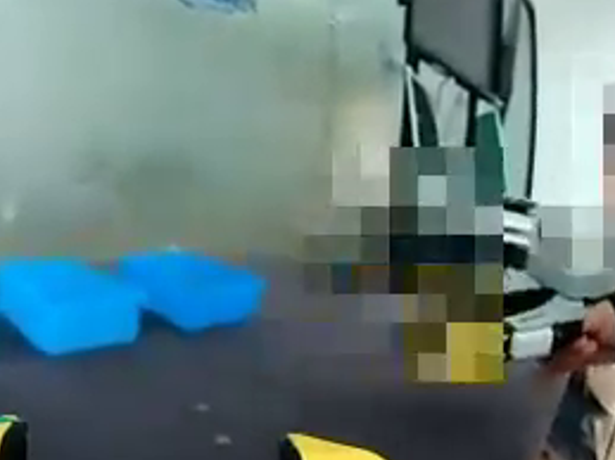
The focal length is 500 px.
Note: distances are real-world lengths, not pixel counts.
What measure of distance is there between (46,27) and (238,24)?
0.425 meters

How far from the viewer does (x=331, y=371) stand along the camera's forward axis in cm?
51.5

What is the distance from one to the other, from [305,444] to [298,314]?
59.9 centimetres

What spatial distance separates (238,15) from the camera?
959 millimetres

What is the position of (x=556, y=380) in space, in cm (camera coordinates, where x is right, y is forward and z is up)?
(32.0, 54.8, -17.8)

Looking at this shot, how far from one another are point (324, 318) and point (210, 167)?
1.406 feet

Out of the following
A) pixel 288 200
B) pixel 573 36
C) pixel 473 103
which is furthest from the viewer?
pixel 573 36

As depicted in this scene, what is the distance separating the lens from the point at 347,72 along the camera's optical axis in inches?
51.42

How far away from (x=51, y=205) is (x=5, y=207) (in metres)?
0.078

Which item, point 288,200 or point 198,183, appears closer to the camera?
point 198,183

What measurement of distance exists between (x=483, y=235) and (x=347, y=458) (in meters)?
0.283

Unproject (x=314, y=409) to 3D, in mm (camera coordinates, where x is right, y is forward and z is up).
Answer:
(12, 424, -155)

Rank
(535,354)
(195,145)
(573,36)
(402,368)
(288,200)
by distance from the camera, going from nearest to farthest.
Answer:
(535,354) → (402,368) → (195,145) → (288,200) → (573,36)

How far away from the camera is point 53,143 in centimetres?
69.2

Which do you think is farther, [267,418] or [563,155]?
[563,155]

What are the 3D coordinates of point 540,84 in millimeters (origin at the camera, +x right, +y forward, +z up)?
(1565, 2921, 892)

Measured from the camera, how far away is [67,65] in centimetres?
68.5

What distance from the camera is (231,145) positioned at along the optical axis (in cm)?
100.7

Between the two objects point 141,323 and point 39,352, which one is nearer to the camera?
point 39,352

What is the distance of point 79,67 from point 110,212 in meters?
0.252

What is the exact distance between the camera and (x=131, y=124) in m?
0.805

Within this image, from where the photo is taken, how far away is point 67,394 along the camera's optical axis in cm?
36.0

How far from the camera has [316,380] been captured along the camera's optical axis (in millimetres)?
483
